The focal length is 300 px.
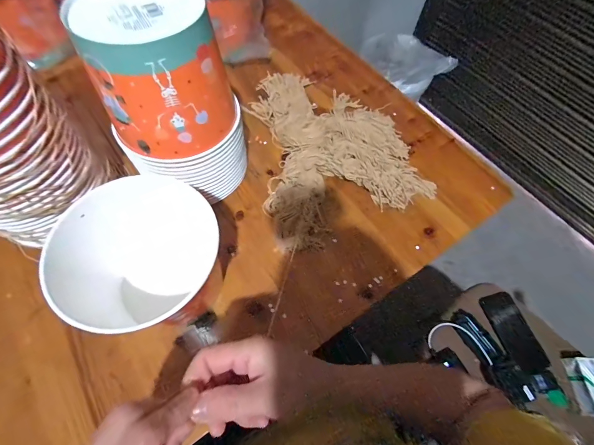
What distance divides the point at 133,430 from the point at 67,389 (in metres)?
0.27

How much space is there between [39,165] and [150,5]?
0.21m

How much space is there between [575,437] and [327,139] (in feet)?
2.44

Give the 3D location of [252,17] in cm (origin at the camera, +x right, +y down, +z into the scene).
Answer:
(-8.3, -38.5, 55.5)

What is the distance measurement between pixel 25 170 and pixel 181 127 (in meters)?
0.17

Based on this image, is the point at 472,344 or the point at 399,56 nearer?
the point at 472,344

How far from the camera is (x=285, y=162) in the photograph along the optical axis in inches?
19.82

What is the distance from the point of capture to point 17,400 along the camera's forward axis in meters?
0.34

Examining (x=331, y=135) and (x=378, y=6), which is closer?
(x=331, y=135)

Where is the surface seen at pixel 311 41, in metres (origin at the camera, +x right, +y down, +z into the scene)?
(0.032, -0.414, 0.674)

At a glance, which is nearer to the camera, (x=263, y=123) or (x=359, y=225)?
(x=359, y=225)

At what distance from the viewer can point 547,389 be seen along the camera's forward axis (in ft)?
2.02

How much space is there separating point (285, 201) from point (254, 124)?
199 mm

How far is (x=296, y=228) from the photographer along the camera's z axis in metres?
0.43

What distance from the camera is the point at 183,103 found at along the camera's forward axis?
0.31 m

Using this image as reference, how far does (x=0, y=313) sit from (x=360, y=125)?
59.1cm

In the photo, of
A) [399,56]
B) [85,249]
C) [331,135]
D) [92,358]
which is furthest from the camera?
[399,56]

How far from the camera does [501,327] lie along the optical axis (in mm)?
674

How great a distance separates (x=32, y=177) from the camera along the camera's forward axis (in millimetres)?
329

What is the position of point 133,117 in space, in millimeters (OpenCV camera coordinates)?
(-174, -112, 314)

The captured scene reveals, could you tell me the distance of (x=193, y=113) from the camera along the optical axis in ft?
1.07

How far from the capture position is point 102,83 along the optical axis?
0.29m

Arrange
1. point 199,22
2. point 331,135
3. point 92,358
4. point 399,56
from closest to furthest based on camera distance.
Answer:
point 199,22
point 92,358
point 331,135
point 399,56
